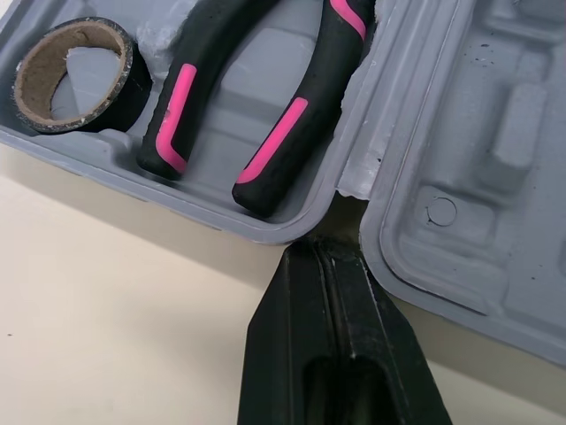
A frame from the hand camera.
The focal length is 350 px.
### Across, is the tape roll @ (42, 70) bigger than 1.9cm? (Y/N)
Y

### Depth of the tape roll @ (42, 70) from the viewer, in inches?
Roughly 4.4in.

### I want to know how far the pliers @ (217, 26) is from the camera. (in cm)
Somewhere near 10.7cm.

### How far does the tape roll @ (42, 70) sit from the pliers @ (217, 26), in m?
Estimated: 0.059m.

